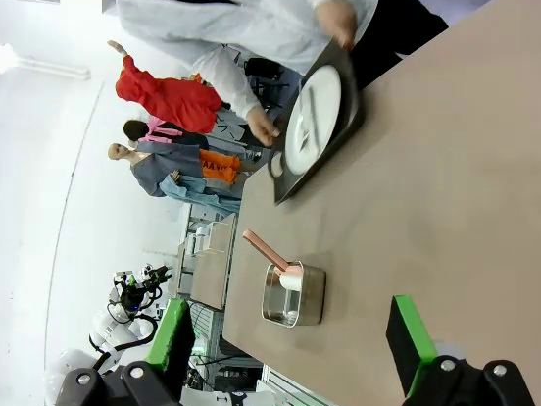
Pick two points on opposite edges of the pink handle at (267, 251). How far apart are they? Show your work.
Actual size ≈ 10.8 cm
Edges: (244, 231), (286, 268)
Size in pixels = √((286 - 244)² + (268 - 231)²) = 56 px
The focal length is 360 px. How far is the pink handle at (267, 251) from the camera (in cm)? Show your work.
Depth = focal length · actual size / size in pixels = 360 · 10.8 / 56 = 69.4 cm
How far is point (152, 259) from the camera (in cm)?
458.7
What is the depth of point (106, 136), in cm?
446.8
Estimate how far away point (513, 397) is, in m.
0.081
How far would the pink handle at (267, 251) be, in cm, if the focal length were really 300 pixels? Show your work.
Depth = focal length · actual size / size in pixels = 300 · 10.8 / 56 = 57.9 cm
